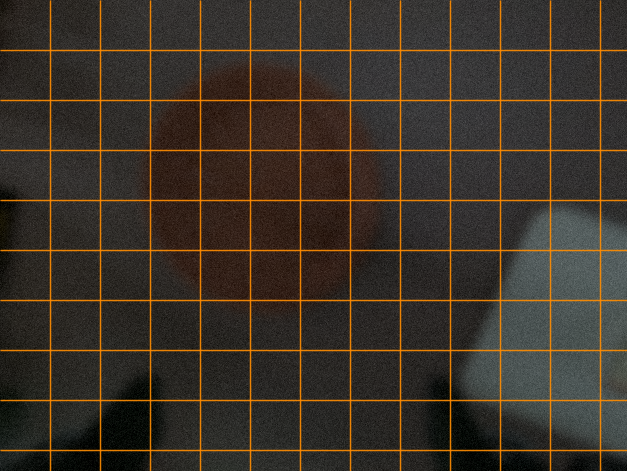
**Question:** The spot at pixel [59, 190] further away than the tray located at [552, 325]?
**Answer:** Yep

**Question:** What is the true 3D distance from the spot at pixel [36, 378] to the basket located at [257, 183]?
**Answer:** Around 48.3 cm

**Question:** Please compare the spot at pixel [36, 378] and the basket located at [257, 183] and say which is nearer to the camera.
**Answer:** The basket located at [257, 183]

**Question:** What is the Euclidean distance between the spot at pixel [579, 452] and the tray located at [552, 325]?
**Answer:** Around 17.8 cm

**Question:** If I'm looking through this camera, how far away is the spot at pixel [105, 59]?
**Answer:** Around 60.6 cm

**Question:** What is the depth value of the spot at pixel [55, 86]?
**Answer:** Around 62.6 cm

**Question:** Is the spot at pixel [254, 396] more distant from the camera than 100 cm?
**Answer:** Nope

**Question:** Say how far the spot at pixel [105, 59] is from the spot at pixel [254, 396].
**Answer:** Around 50.0 cm

